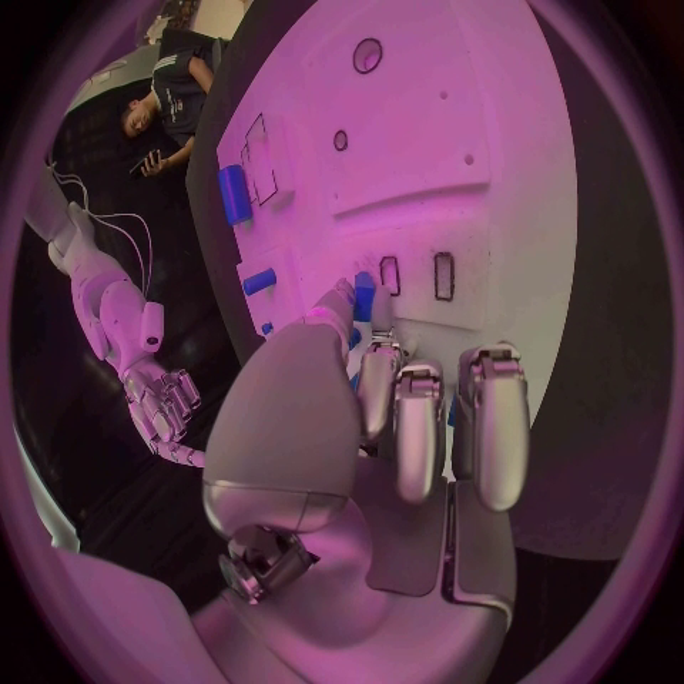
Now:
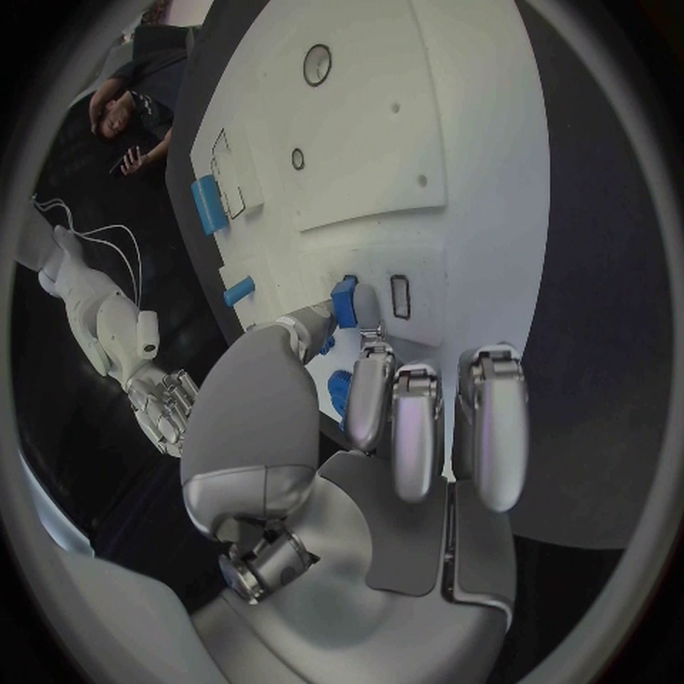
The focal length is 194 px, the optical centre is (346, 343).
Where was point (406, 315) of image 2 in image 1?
[449, 297]
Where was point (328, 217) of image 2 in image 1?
[370, 196]
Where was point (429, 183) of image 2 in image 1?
[476, 161]
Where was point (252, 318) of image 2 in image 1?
[269, 316]
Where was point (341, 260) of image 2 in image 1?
[380, 241]
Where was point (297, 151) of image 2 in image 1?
[340, 133]
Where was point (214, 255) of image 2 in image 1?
[232, 252]
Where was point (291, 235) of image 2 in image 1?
[323, 221]
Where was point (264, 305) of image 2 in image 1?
[284, 301]
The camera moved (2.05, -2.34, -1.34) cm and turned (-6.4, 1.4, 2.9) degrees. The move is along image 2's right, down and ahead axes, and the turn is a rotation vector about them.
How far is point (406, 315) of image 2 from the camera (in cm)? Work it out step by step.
Match in image 1: (449, 297)
Lens distortion: too large to triangulate
Depth: about 11.9 cm
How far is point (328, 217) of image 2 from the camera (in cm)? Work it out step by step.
Match in image 1: (370, 196)
Lens distortion: too large to triangulate
Depth: about 11.6 cm
